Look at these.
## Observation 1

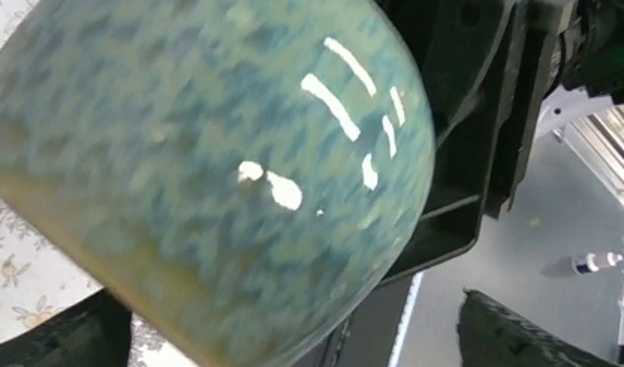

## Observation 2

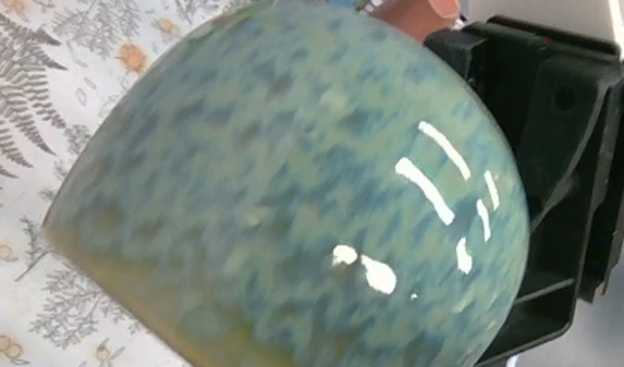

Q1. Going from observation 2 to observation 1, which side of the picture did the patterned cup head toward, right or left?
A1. left

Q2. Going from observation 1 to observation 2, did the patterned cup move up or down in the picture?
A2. down

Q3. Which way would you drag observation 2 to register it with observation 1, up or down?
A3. up

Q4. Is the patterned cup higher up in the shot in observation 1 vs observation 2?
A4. yes

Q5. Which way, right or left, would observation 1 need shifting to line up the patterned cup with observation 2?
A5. right

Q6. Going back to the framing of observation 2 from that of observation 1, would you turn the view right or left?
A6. left

